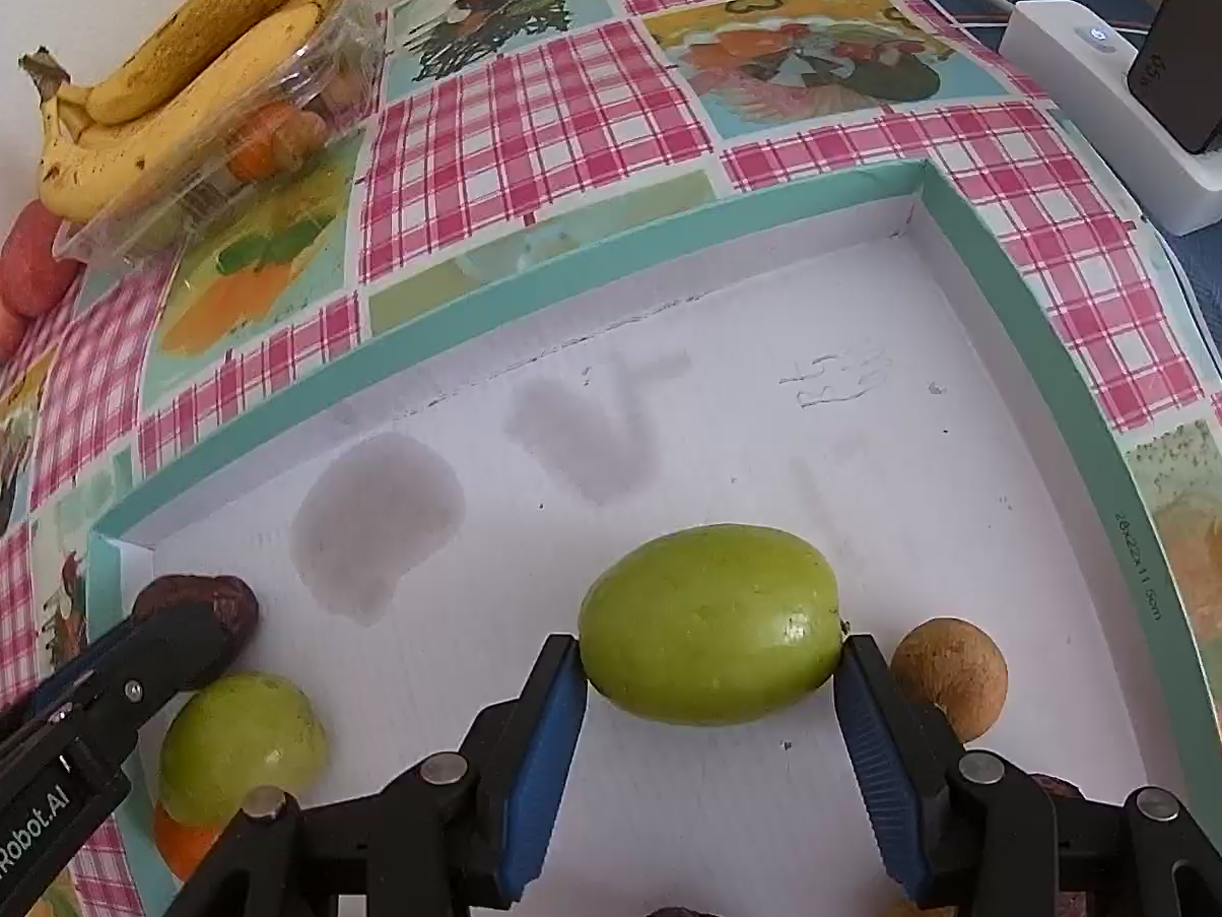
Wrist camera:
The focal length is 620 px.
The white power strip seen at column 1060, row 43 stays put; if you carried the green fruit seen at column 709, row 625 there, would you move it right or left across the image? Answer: right
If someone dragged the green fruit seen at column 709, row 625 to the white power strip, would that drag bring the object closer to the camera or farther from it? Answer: farther
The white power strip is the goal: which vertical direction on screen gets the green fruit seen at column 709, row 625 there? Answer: up
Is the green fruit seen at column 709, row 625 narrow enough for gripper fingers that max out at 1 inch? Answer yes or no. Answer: no
